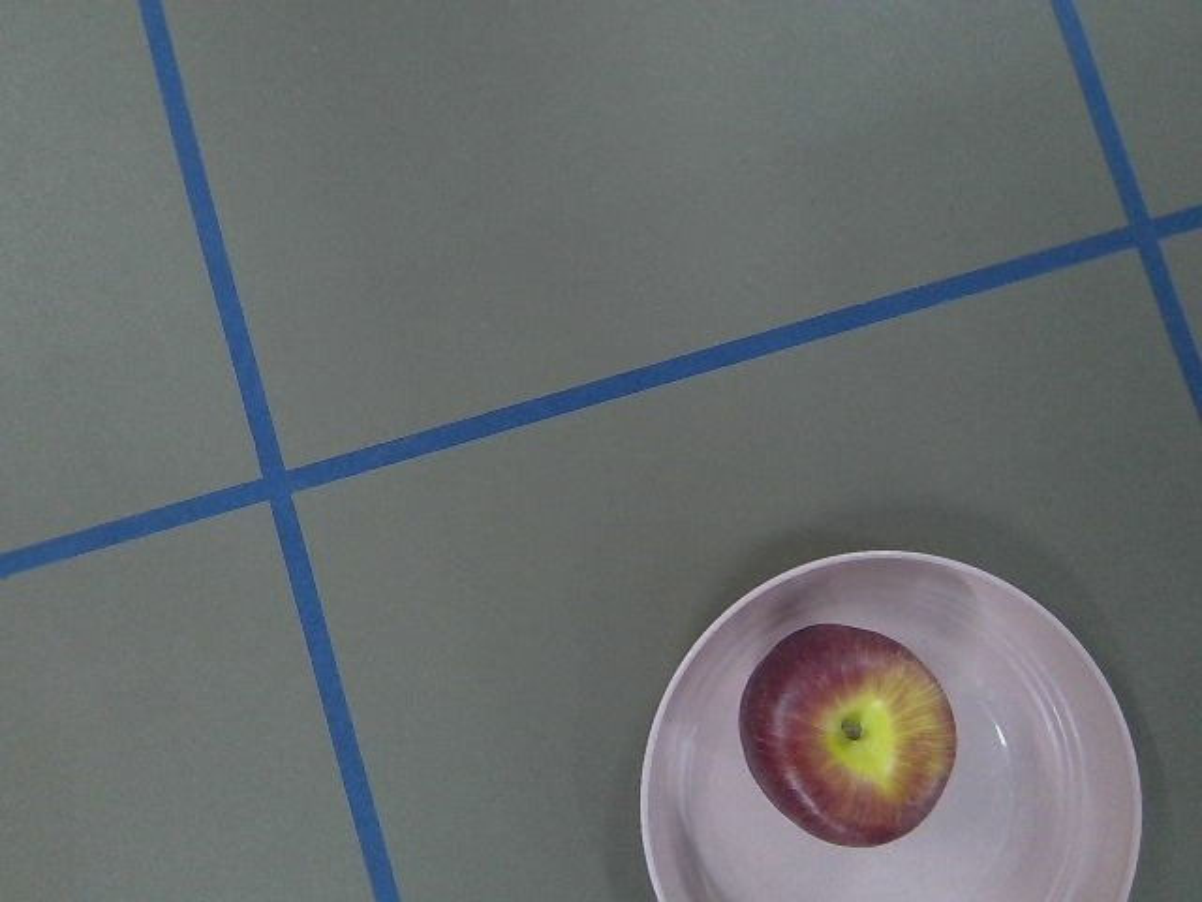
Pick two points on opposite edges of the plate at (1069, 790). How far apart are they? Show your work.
Real span ~ 19.1 cm
Edges: (652, 727), (1125, 727)
Span in the image = 1125 - 652 = 473 px
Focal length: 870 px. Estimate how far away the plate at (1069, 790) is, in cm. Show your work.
Distance from the camera = focal length * real span / span in the image = 870 * 19.1 / 473 = 35.1 cm
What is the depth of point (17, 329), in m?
0.387
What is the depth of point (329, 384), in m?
0.386
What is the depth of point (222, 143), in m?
0.395
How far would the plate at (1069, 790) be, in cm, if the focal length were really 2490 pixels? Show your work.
Distance from the camera = focal length * real span / span in the image = 2490 * 19.1 / 473 = 100.5 cm
